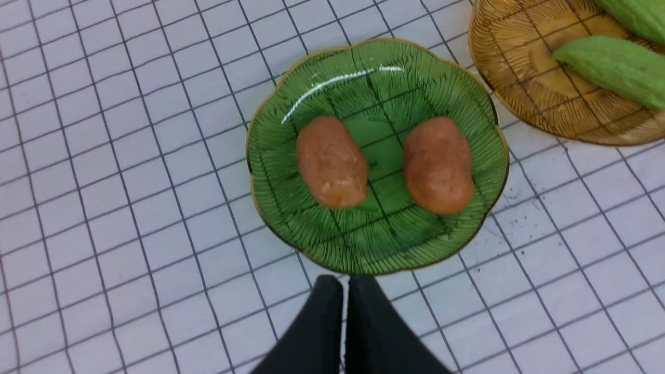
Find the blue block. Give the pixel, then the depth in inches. not found
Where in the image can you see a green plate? (270, 119)
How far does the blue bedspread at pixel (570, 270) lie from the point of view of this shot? not visible
